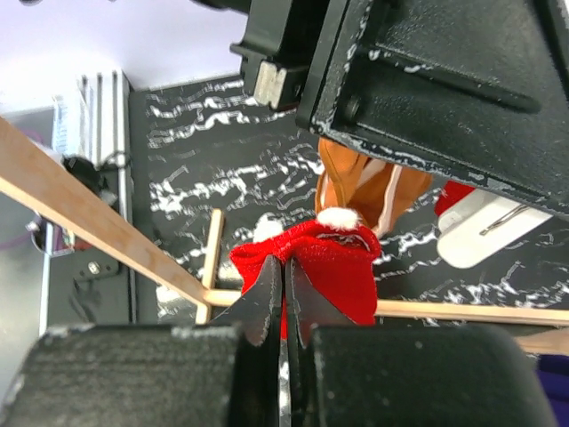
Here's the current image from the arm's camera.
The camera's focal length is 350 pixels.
What depth would a depth sensor at the camera report for the spot at pixel (326, 217) in centimetres? Format: JSON -> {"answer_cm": 14.0}
How far from the camera would you say the spot at pixel (507, 182) is in centimetres? Format: JSON -> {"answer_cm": 9.5}
Estimate depth: the spot at pixel (35, 326). I need it in centimetres. Format: JSON -> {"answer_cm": 50.6}
What's the range from the camera to the spot at pixel (276, 104) in centimetres? Format: JSON -> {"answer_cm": 8.4}
What distance is the spot at pixel (100, 109) from the camera at in centimetres? Format: JSON -> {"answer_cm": 65.0}
How far back from the lens is the spot at pixel (544, 407) in centimetres? Format: JSON -> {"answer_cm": 3.0}
